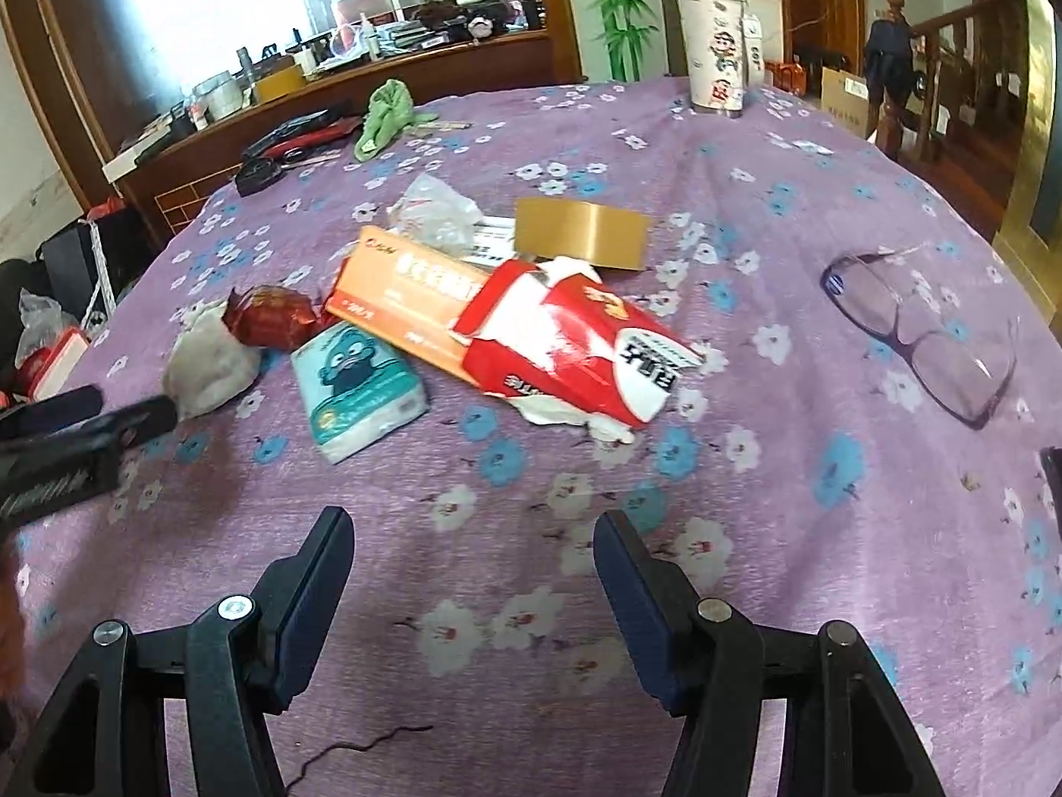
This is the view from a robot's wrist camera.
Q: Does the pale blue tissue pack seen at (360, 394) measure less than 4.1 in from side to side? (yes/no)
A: yes
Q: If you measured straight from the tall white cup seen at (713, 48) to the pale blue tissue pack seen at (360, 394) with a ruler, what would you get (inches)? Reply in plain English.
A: The 3D distance between the tall white cup seen at (713, 48) and the pale blue tissue pack seen at (360, 394) comes to 22 in.
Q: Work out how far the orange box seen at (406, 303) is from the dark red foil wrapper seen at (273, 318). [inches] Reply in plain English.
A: In the real scene, the orange box seen at (406, 303) and the dark red foil wrapper seen at (273, 318) are separated by 4 in, point to point.
